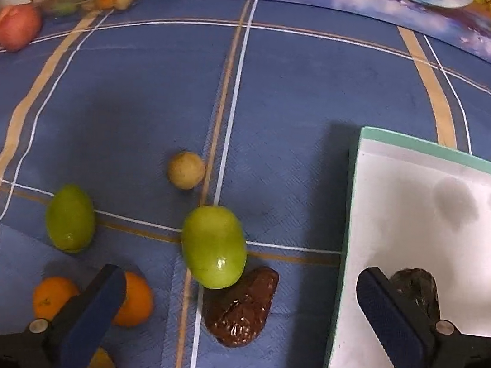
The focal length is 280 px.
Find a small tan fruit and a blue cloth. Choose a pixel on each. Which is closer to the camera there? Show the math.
Small tan fruit: pixel (185, 174), depth ≈ 18.7 cm
Blue cloth: pixel (273, 88), depth ≈ 23.2 cm
Depths: 18.7 < 23.2
Closer: small tan fruit
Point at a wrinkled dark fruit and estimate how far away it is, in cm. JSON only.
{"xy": [235, 317], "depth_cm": 14.3}
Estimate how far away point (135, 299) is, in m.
0.15
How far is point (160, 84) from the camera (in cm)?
23.8
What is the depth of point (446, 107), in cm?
22.1
